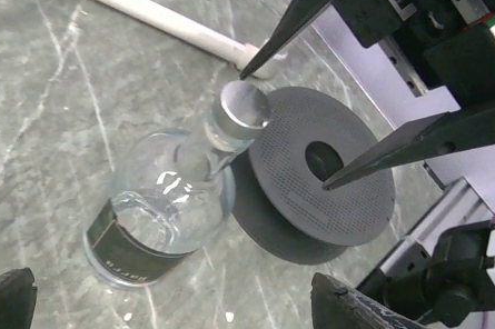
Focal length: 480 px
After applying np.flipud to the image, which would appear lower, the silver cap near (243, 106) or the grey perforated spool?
The silver cap.
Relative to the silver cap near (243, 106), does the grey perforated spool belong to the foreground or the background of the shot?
The background.
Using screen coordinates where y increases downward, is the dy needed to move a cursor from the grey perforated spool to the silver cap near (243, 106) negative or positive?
Negative.
